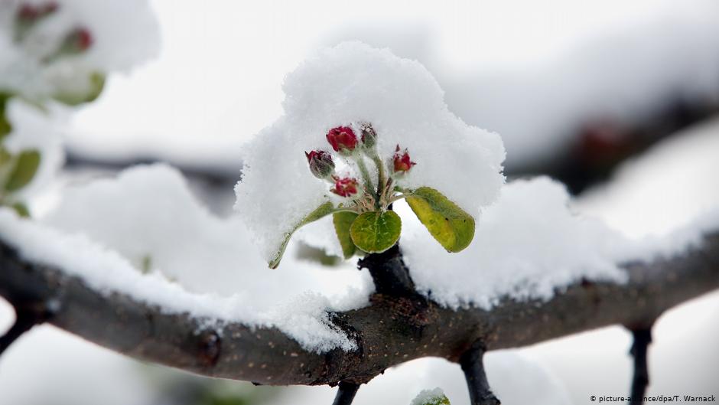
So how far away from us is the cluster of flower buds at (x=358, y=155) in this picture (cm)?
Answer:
26.3 centimetres.
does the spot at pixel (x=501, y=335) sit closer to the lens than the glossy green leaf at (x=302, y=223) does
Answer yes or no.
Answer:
No.
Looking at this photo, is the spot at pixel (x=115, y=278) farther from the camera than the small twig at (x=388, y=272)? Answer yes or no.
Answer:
No.
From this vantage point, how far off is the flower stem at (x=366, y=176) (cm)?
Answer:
26.8 centimetres.
